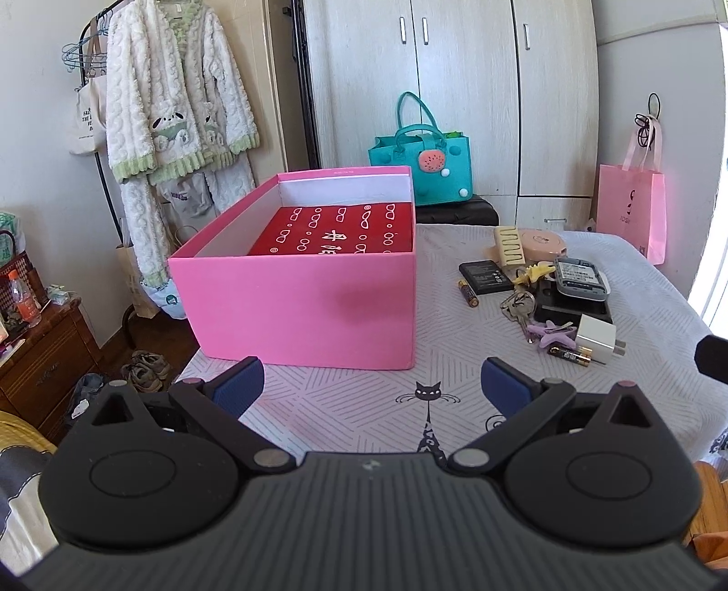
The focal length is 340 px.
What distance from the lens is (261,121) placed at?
1.199 m

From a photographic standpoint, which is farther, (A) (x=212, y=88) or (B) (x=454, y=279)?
(A) (x=212, y=88)

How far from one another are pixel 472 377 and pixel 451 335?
0.059 m

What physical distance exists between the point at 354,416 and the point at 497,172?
1.144 meters

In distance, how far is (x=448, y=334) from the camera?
1.081ft

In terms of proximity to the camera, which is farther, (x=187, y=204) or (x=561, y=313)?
(x=187, y=204)

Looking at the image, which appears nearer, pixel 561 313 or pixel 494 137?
pixel 561 313

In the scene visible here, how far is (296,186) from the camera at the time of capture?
0.497 m

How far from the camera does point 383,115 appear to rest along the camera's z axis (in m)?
1.077

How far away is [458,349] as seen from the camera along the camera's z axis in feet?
1.017

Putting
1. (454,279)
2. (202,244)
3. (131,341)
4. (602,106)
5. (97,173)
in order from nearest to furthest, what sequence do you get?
(202,244) < (454,279) < (602,106) < (97,173) < (131,341)

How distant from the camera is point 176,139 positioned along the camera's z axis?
2.765 ft

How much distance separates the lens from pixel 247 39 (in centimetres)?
101.8

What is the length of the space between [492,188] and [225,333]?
1.145m

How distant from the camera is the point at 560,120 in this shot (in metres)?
1.012

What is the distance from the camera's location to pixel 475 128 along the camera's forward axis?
3.527 feet

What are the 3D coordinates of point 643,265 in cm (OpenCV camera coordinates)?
(44.1, -2.4, 40.8)

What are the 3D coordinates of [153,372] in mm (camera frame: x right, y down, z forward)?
(-879, 378, 1149)

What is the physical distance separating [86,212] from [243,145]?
833mm

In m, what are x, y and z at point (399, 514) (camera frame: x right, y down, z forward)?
(0.005, 0.038, 0.045)

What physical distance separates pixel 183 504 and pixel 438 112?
1222 millimetres

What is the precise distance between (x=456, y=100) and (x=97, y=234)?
161.1cm

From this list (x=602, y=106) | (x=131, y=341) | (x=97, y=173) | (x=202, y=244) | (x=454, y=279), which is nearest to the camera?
(x=202, y=244)
